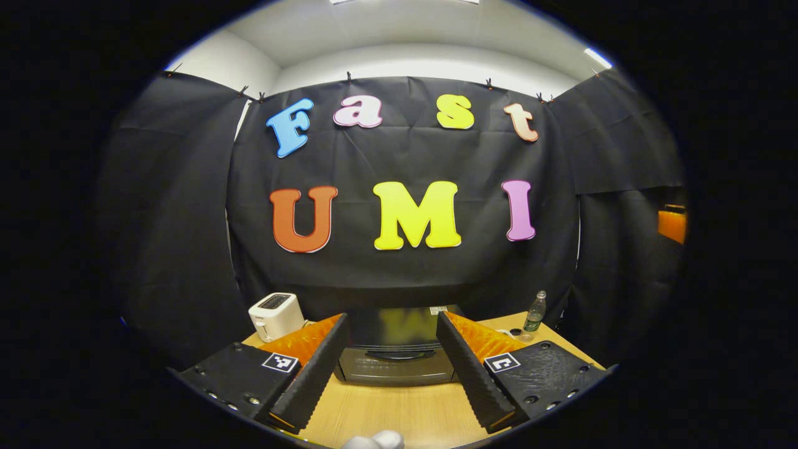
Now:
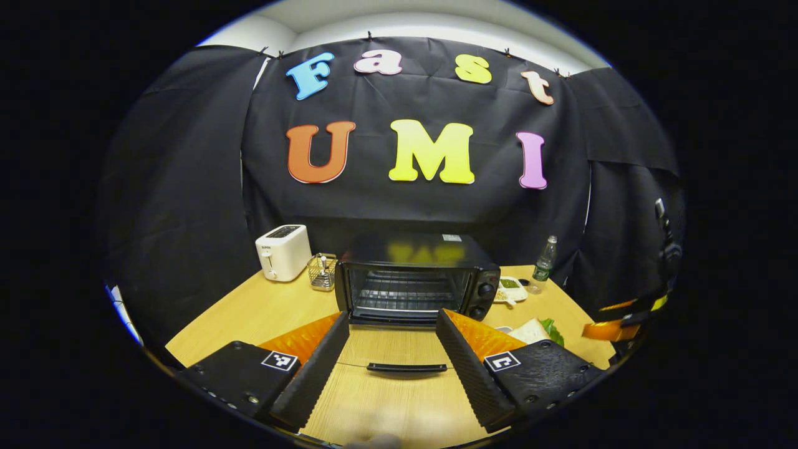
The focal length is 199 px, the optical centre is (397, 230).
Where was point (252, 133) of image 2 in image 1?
[236, 193]
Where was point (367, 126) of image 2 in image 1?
[350, 190]
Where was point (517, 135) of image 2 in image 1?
[503, 185]
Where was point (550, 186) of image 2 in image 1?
[539, 233]
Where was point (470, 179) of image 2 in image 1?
[456, 242]
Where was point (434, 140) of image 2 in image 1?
[418, 203]
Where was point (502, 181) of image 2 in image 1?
[490, 238]
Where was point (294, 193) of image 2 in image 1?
[282, 261]
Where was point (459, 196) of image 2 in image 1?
[447, 259]
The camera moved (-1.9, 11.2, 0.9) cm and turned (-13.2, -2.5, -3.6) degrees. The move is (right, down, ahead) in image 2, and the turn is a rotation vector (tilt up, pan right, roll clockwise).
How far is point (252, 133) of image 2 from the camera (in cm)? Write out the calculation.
In image 1: (236, 193)
Lens distortion: too large to triangulate
Depth by eye: about 61.1 cm
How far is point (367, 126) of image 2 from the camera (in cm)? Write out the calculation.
In image 1: (350, 190)
Lens distortion: too large to triangulate
Depth by eye: about 64.5 cm
